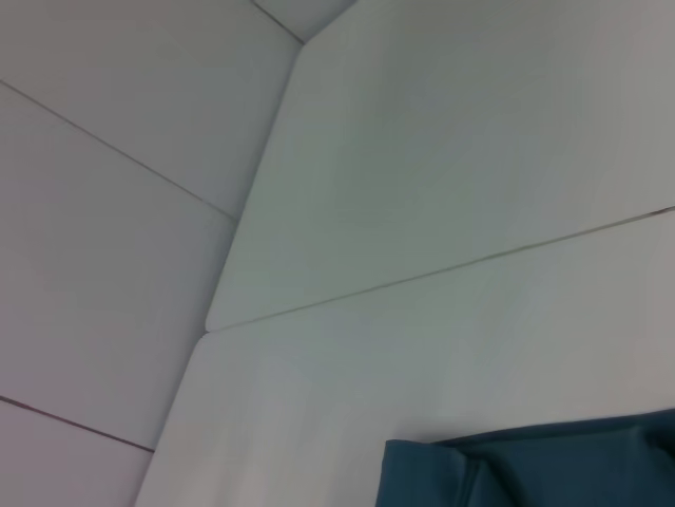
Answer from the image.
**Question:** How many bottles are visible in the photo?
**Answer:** There are no bottles visible in the photo.

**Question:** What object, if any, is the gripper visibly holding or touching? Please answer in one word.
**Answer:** Nothing

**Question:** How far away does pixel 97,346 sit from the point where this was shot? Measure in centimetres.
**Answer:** 89.6

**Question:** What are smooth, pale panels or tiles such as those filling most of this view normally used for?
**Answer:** Covering walls or floors

